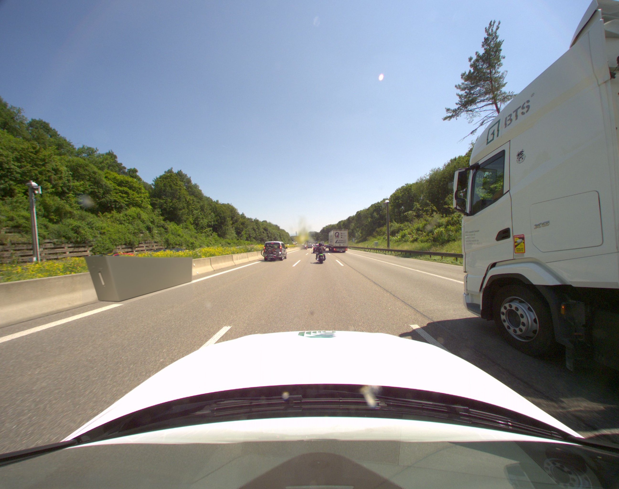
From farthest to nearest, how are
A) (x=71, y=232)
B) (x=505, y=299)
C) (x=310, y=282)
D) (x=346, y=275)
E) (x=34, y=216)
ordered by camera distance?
(x=71, y=232) → (x=34, y=216) → (x=346, y=275) → (x=310, y=282) → (x=505, y=299)

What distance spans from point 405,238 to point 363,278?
31.7 meters

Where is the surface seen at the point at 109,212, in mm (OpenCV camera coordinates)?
(-36317, -5424, 41253)

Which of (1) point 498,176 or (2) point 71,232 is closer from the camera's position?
(1) point 498,176

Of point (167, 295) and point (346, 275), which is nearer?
point (167, 295)

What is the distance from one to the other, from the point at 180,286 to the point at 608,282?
33.8 ft

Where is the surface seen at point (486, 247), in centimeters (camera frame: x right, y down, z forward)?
(284, 7, 381)

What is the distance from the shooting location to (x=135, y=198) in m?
44.3

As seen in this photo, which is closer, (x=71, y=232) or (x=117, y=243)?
(x=71, y=232)

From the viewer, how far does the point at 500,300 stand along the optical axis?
11.4 feet

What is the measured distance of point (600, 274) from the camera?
229cm

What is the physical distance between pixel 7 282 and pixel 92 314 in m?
1.85

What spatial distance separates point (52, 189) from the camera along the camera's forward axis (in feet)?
101

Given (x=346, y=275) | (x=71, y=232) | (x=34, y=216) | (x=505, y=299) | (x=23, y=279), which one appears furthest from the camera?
(x=71, y=232)

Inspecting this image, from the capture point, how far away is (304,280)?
32.3 ft

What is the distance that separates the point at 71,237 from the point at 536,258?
39910 mm

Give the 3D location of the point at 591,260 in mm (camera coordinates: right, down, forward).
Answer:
(2781, 171, 2320)

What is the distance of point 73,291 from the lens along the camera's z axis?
5.91m

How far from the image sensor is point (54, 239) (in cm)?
2593

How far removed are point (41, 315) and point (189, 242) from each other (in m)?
52.2

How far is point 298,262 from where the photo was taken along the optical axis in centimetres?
1981

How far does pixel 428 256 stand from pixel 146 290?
22.2m

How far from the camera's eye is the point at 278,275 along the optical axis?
37.3 feet
